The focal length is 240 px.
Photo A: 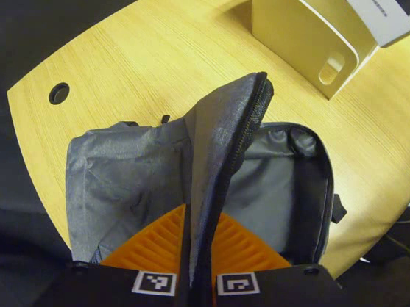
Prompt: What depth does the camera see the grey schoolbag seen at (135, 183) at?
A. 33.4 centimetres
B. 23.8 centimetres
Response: A

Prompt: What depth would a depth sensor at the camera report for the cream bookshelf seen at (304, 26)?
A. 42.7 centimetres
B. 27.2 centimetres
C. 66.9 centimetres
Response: B

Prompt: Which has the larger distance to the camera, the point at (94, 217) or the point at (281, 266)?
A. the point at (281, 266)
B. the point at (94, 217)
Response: B

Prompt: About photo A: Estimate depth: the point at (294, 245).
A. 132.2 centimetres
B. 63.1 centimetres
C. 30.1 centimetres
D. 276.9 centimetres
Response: C

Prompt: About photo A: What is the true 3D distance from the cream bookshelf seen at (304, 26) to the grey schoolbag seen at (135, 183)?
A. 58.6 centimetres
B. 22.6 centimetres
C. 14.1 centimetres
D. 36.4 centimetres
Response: D

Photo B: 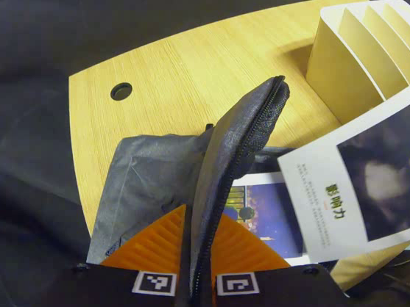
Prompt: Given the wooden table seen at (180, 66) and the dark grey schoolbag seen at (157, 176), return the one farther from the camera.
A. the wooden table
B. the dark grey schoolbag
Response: A

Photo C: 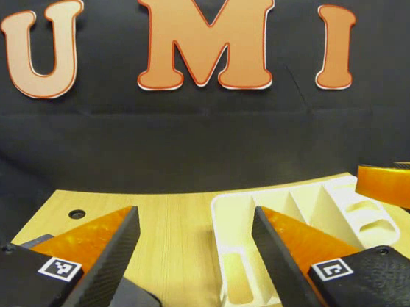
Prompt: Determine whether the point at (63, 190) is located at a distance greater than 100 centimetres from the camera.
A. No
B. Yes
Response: A

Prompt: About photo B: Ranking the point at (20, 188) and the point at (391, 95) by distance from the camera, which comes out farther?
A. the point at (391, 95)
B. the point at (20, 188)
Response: B

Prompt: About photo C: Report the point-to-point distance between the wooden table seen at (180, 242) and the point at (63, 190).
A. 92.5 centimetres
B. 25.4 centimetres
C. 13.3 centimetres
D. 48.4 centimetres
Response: D

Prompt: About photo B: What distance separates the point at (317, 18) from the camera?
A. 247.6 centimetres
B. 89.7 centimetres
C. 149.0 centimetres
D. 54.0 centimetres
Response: D

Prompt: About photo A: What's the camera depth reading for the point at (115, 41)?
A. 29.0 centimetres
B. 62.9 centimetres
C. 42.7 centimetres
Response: C

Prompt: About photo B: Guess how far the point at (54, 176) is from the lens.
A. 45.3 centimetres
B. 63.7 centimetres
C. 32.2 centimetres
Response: B

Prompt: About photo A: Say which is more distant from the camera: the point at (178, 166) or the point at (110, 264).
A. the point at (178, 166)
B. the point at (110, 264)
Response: A

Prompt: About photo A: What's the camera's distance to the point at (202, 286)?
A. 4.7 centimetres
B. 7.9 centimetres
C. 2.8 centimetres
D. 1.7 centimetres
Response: B

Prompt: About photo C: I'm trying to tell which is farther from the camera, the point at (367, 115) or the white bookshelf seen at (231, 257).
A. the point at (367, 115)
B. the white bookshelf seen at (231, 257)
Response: A

